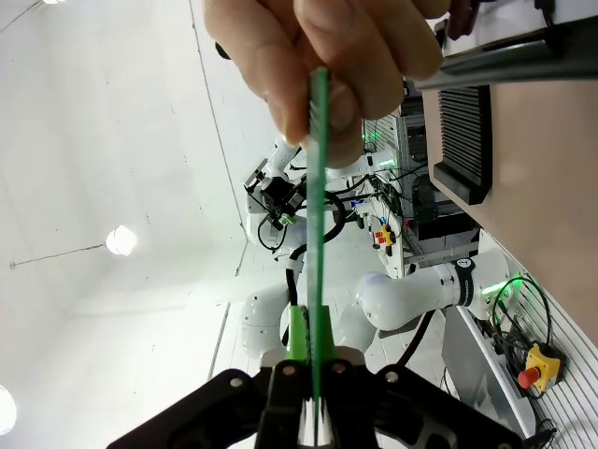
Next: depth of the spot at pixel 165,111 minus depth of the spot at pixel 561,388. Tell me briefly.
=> About 392 centimeters.
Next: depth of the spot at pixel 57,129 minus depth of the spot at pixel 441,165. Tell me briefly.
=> About 355 centimeters.
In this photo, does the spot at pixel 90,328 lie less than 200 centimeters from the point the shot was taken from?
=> no
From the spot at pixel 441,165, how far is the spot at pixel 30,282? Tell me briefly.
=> About 518 centimeters apart.
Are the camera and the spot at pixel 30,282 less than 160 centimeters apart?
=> no
